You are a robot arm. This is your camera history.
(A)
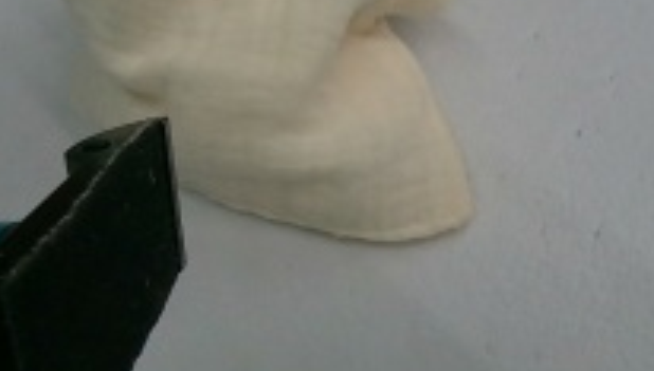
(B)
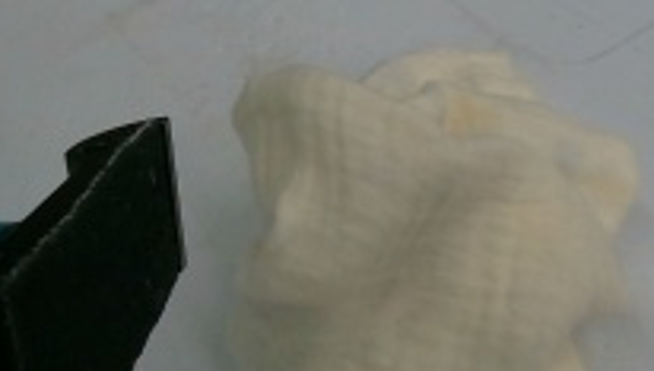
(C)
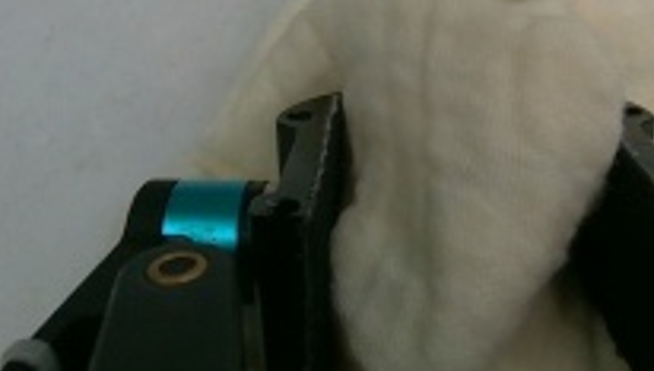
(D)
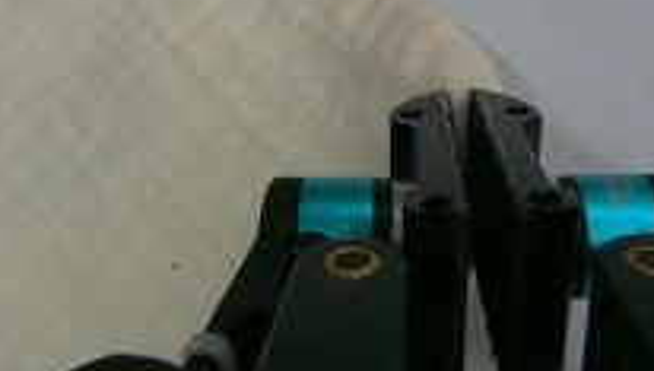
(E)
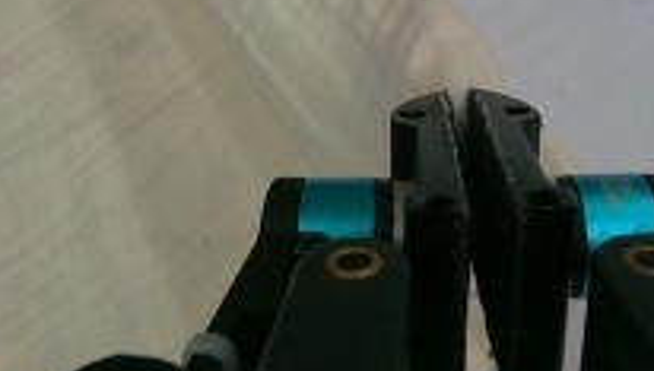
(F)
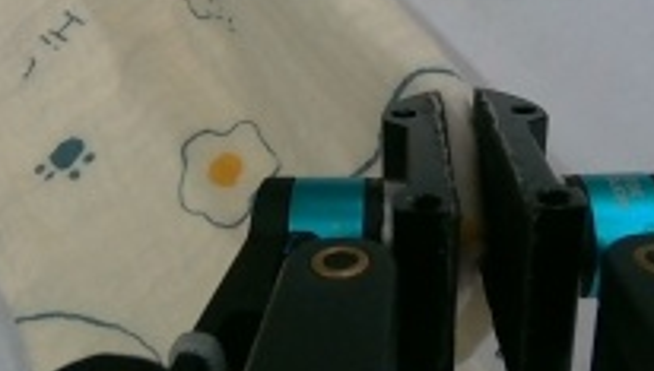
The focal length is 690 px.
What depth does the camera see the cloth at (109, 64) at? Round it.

About 21 centimeters

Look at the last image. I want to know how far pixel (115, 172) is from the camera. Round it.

About 19 centimeters

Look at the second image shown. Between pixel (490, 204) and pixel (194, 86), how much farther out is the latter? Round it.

About 11 centimeters

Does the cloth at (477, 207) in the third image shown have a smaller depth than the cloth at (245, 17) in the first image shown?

Yes

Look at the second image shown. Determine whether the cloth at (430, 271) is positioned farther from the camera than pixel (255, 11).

No

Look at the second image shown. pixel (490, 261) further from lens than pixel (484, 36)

No

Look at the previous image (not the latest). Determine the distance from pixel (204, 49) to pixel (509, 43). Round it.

About 10 centimeters

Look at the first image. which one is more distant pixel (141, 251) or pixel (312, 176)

Pixel (312, 176)

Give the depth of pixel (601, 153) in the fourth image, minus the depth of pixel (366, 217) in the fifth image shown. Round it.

3 centimeters

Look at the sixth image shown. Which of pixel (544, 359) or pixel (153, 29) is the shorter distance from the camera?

Pixel (544, 359)

